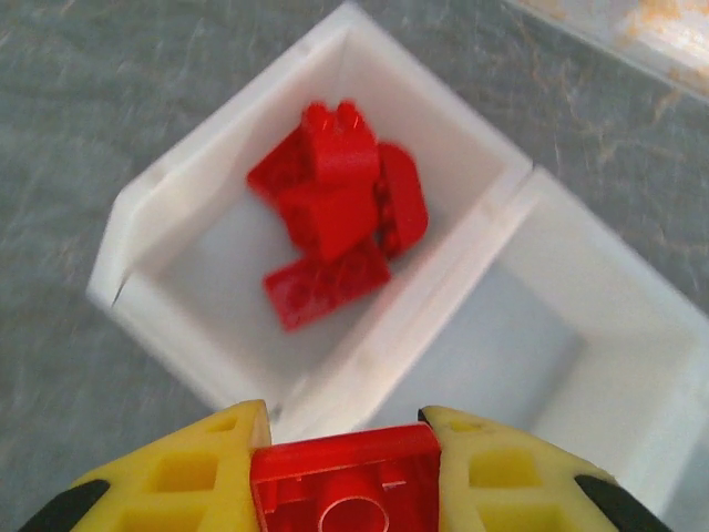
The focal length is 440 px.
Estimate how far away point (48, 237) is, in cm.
23.5
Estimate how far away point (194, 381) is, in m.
0.204
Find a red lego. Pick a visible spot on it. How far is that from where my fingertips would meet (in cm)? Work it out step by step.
Where the fingertips would meet: pixel (354, 428), depth: about 9.4 cm
Red lego: pixel (370, 481), depth: about 7.0 cm
Forward = object depth - fingertip depth = 7.0 - 9.4 = -2.4 cm
Right of the fingertips: about 0.2 cm
Down from the fingertips: about 0.0 cm
Straight-line distance = sqrt(forward^2 + right^2 + down^2) = sqrt((-2.4)^2 + 0.2^2 + 0.0^2) = 2.4 cm
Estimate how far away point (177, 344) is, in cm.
20.0
